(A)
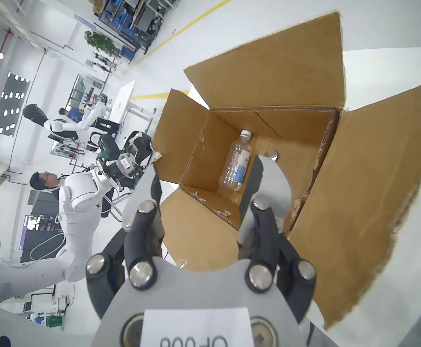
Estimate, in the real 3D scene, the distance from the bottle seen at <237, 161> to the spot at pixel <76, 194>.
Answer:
About 0.460 meters.
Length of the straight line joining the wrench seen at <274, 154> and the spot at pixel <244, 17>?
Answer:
About 2.075 meters.
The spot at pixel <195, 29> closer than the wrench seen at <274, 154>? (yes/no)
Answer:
No.
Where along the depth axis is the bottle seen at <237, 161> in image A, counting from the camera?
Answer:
About 0.475 meters.
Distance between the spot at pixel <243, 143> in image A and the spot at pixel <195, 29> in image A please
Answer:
About 2.994 meters.
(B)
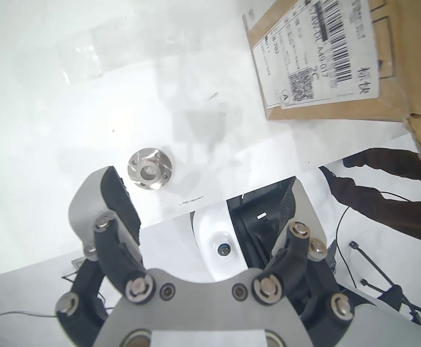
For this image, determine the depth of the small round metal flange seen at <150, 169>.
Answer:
About 0.216 meters.
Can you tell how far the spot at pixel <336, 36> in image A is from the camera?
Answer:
About 0.146 meters.
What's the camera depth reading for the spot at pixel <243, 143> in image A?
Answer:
About 0.483 meters.
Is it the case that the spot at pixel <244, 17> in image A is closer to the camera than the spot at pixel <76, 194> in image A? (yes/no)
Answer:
No.
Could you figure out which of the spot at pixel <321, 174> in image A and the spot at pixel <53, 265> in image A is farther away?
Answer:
The spot at pixel <53, 265> in image A.
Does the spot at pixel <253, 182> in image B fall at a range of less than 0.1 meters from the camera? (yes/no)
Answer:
No.
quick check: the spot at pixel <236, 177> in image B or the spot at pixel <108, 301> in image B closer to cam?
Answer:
The spot at pixel <236, 177> in image B.
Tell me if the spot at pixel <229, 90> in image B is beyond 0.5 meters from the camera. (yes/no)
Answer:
No.
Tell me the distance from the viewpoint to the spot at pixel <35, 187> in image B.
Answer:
About 0.200 meters.
